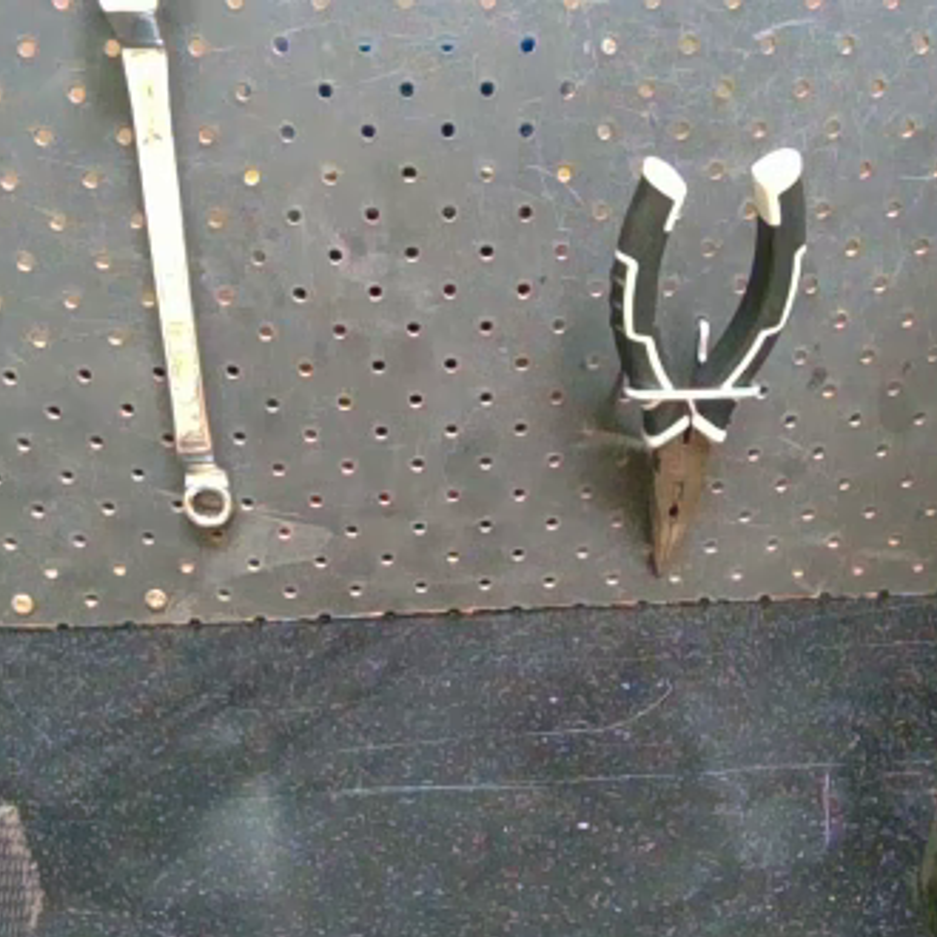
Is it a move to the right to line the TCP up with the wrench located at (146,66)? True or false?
False.

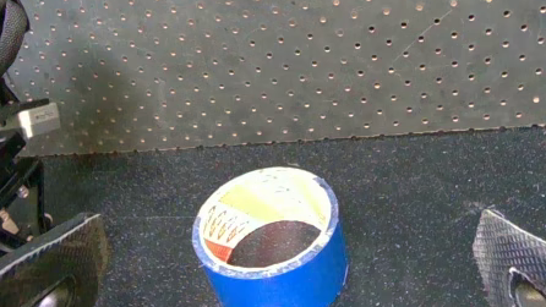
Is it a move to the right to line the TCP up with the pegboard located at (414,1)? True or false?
True.

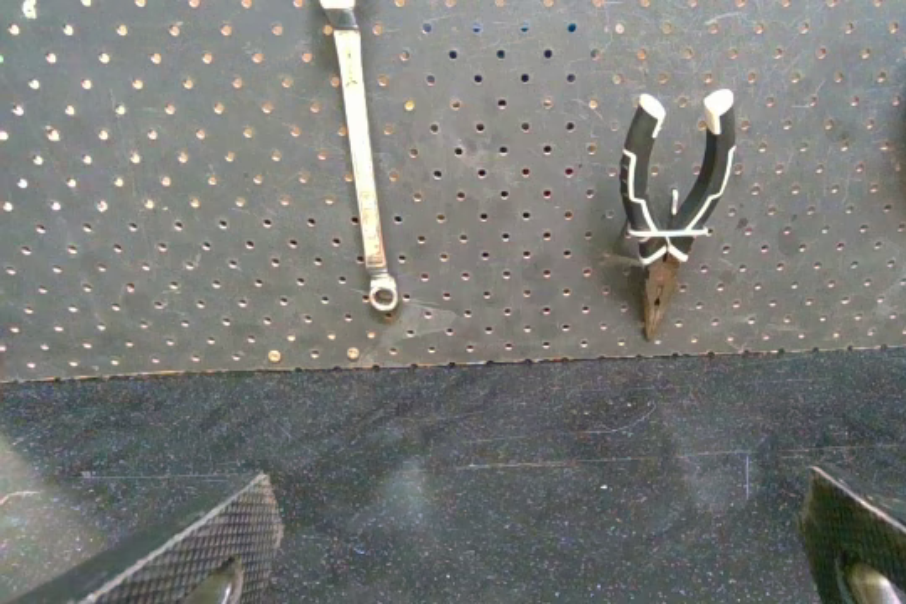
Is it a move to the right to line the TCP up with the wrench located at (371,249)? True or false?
False.

